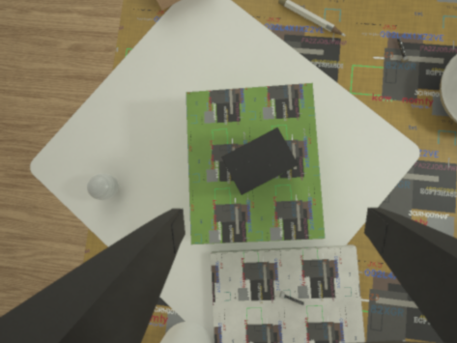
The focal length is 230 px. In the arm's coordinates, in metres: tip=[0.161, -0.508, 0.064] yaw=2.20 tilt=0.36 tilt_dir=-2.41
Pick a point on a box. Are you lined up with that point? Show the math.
Box: pixel (271, 202)
Going straight down, the gripper lands at: (265, 202)
Gap right in the picture ≈ 0.006 m
Gap up in the picture ≈ 0.000 m
Picture right, in the arm's axes = (cos(yaw), sin(yaw)) = (cos(2.20), sin(2.20)) = (-0.589, 0.808)
Picture up, in the arm's axes = (-sin(yaw), cos(yaw)) = (-0.808, -0.589)
Move = gap right × picture right + gap up × picture up = 0.006 × (-0.589, 0.808) + 0.000 × (-0.808, -0.589) = (-0.004, 0.005) m
Target = tip + move = (0.161, -0.508) + (-0.004, 0.005) = (0.157, -0.503) m
Distance to move = √((-0.004)² + 0.005²) = 0.006 m
Lined up (within 0.02 m)? 0.006 < 0.02, so yes
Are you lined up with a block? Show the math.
Block: pixel (259, 160)
Going straight down, the gripper lands at: (265, 202)
Gap right in the picture ≈ -0.008 m
Gap up in the picture ≈ 0.044 m
Picture right, in the arm's axes = (cos(yaw), sin(yaw)) = (cos(2.20), sin(2.20)) = (-0.589, 0.808)
Picture up, in the arm's axes = (-sin(yaw), cos(yaw)) = (-0.808, -0.589)
Move = gap right × picture right + gap up × picture up = -0.008 × (-0.589, 0.808) + 0.044 × (-0.808, -0.589) = (-0.031, -0.032) m
Target = tip + move = (0.161, -0.508) + (-0.031, -0.032) = (0.130, -0.540) m
Distance to move = √((-0.031)² + (-0.032)²) = 0.045 m
Lined up (within 0.02 m)? 0.045 ≥ 0.02, so no
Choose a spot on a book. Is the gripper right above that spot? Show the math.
Book: pixel (274, 318)
Going straight down, the gripper lands at: (265, 202)
Gap right in the picture ≈ 0.014 m
Gap up in the picture ≈ -0.165 m
Picture right, in the arm's axes = (cos(yaw), sin(yaw)) = (cos(2.20), sin(2.20)) = (-0.589, 0.808)
Picture up, in the arm's axes = (-sin(yaw), cos(yaw)) = (-0.808, -0.589)
Move = gap right × picture right + gap up × picture up = 0.014 × (-0.589, 0.808) + (-0.165) × (-0.808, -0.589) = (0.125, 0.108) m
Target = tip + move = (0.161, -0.508) + (0.125, 0.108) = (0.286, -0.400) m
Distance to move = √(0.125² + 0.108²) = 0.165 m
Lined up (within 0.02 m)? 0.165 ≥ 0.02, so no
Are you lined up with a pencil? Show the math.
Pencil: pixel (309, 15)
Going straight down, the gripper lands at: (265, 202)
Gap right in the picture ≈ 0.073 m
Gap up in the picture ≈ 0.283 m
Picture right, in the arm's axes = (cos(yaw), sin(yaw)) = (cos(2.20), sin(2.20)) = (-0.589, 0.808)
Picture up, in the arm's axes = (-sin(yaw), cos(yaw)) = (-0.808, -0.589)
Move = gap right × picture right + gap up × picture up = 0.073 × (-0.589, 0.808) + 0.283 × (-0.808, -0.589) = (-0.272, -0.108) m
Target = tip + move = (0.161, -0.508) + (-0.272, -0.108) = (-0.111, -0.616) m
Distance to move = √((-0.272)² + (-0.108)²) = 0.293 m
Lined up (within 0.02 m)? 0.293 ≥ 0.02, so no
